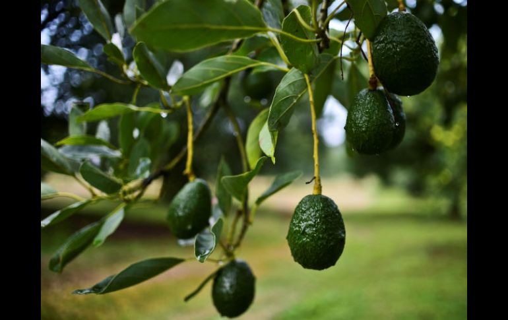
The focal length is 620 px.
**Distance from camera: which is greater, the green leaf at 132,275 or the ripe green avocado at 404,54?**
Farther: the green leaf

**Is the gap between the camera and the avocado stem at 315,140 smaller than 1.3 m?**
Yes.

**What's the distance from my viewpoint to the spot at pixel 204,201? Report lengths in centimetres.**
Estimated at 94.7 cm.

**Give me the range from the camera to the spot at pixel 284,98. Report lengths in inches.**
28.9 in.

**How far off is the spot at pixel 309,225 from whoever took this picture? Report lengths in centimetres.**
The spot at pixel 309,225 sits about 73.6 cm away.

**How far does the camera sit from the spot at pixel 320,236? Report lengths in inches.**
28.6 in from the camera.

